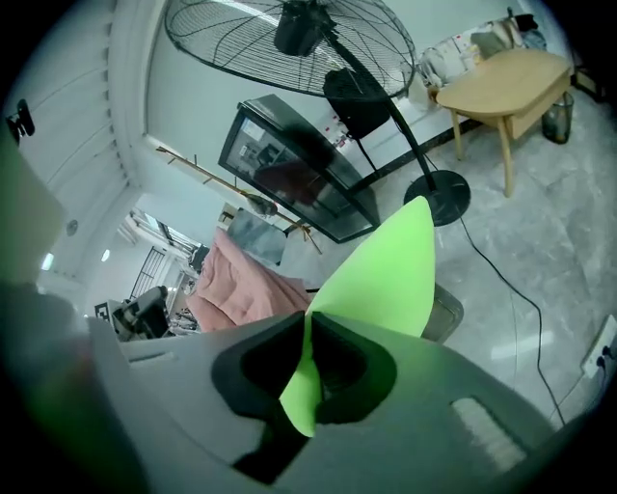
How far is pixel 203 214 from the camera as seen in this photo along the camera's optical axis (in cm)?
205.9

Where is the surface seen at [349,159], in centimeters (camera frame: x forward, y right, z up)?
(106.9, 32.9, 65.7)

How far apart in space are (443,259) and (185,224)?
3690 millimetres

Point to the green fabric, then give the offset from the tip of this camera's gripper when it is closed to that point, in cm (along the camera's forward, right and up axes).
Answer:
[386,281], offset (0.3, 7.1, 2.0)

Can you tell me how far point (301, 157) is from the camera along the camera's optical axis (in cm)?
62.9

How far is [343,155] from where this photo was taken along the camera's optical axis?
102.3 cm

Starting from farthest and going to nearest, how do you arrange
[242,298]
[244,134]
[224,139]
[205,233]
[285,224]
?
[205,233] > [285,224] > [224,139] > [242,298] > [244,134]

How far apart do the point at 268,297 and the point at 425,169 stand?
940mm

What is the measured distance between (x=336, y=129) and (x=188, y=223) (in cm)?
300.0

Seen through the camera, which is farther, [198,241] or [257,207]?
[198,241]

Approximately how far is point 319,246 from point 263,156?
95.5 cm

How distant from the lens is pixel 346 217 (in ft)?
3.028

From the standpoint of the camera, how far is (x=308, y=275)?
1329mm

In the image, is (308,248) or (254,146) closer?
(254,146)

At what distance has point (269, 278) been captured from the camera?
2.011 ft

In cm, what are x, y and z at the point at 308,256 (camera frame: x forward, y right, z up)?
(149.3, -0.9, -15.8)

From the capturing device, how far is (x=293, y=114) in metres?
0.705

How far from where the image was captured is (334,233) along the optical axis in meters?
1.083
